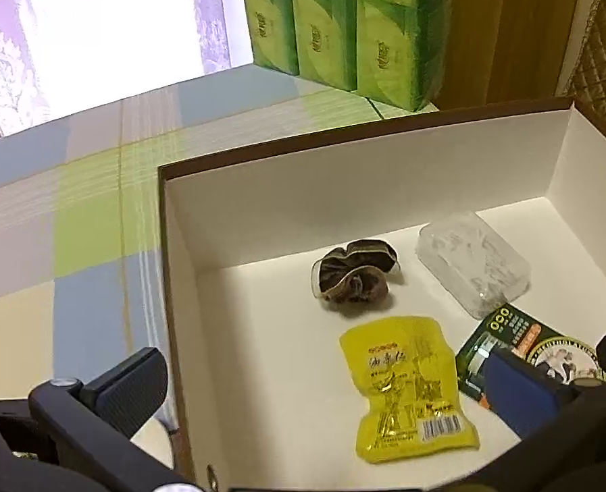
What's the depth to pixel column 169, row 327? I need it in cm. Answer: 24.2 centimetres.
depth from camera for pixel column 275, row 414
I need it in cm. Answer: 32.3 centimetres.
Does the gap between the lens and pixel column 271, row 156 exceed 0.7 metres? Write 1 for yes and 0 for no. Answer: 0
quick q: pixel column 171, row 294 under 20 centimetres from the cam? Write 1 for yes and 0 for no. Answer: 0
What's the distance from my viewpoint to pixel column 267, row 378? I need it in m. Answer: 0.342 metres.
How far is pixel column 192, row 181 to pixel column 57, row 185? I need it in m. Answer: 0.252 metres.
